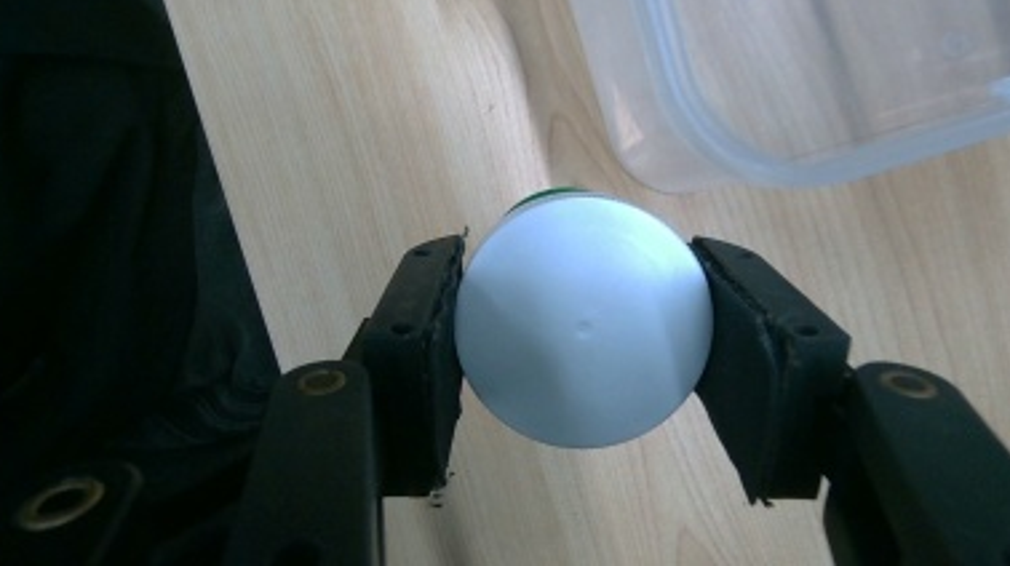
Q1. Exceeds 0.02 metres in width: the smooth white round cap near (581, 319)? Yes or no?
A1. Yes

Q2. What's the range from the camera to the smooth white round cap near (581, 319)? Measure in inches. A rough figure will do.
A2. The smooth white round cap near (581, 319) sits about 3 inches away.

